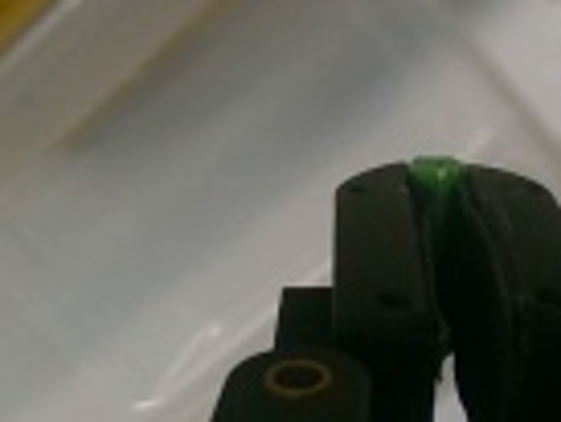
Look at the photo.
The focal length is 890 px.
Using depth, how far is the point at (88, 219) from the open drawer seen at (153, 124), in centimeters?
4.5 cm

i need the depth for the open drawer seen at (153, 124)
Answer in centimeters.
33.5 cm

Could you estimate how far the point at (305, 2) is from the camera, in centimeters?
31.7 cm

